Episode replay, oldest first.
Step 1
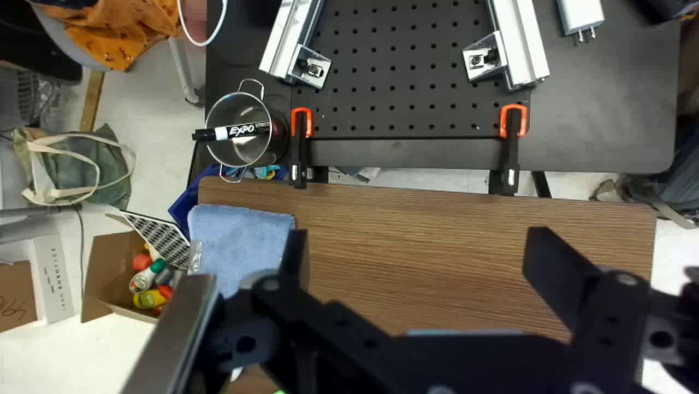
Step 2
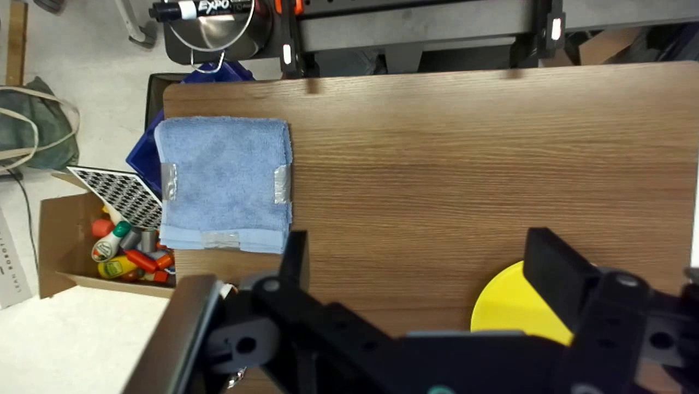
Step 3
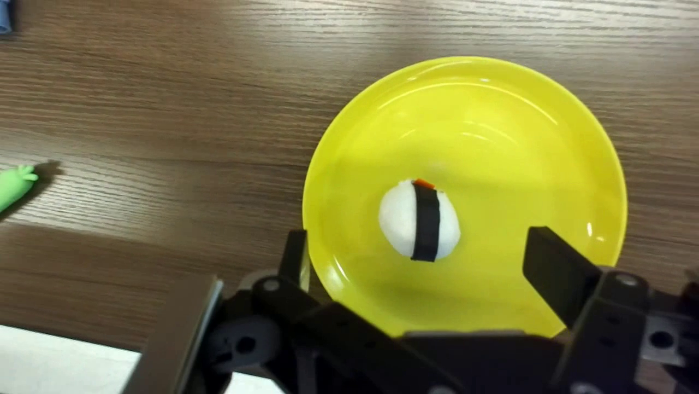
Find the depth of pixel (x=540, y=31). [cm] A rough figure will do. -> 23cm.
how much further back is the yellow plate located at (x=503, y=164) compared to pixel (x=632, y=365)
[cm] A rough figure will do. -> 17cm.
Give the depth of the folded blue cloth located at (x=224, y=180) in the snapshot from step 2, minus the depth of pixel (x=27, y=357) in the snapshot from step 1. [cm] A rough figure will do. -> -101cm.
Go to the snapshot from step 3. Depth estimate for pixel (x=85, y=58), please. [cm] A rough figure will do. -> 28cm.
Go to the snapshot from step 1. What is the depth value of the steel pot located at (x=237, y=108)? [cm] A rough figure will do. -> 56cm.
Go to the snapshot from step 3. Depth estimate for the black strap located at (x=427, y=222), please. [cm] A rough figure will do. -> 23cm.
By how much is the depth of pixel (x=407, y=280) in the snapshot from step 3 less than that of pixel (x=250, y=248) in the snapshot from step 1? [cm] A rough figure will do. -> 31cm.
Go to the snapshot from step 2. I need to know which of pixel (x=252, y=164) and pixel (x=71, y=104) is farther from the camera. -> Pixel (x=71, y=104).
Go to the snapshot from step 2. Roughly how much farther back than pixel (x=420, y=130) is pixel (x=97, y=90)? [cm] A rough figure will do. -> 77cm.
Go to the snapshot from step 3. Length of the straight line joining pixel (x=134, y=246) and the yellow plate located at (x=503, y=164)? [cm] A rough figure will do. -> 27cm.
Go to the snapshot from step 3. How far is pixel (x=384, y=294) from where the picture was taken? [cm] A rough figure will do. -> 28cm.
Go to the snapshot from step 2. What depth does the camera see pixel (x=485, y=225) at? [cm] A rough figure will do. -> 48cm.
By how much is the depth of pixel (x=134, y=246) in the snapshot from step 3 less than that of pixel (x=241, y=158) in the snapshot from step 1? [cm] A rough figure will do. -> 24cm.
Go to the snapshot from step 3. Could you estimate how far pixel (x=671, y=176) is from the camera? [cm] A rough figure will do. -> 24cm.
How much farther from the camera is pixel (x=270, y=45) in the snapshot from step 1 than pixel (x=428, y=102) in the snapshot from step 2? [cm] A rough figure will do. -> 8cm.
